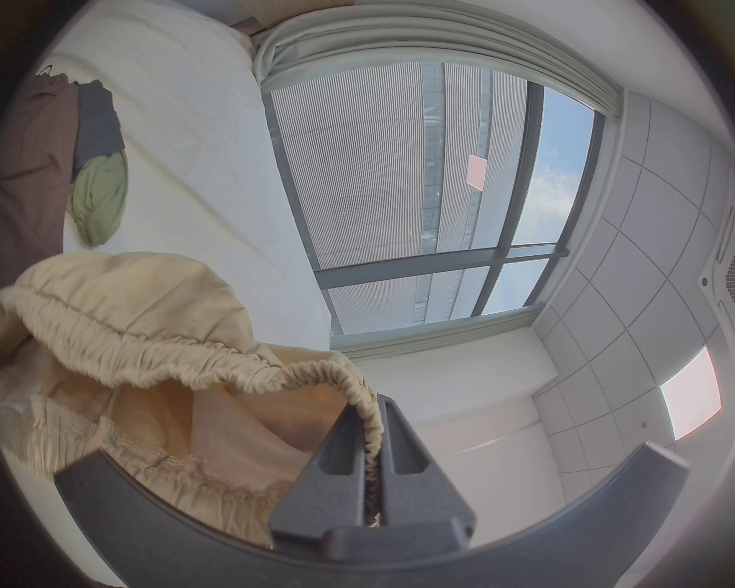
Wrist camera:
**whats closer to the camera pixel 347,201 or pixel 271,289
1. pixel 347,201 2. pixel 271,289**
2

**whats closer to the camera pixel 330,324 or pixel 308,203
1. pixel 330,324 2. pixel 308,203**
2

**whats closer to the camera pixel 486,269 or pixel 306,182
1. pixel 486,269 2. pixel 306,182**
2

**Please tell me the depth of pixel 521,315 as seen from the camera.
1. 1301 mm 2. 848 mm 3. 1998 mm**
3

